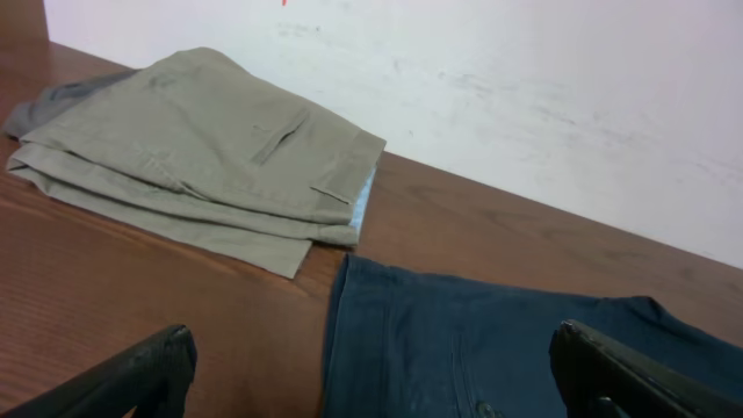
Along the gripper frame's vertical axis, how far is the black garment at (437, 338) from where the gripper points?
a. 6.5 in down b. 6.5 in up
a
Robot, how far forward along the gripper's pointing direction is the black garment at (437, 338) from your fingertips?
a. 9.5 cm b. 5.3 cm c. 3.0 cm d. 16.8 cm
d
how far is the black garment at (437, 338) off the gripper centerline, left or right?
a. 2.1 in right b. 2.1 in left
a
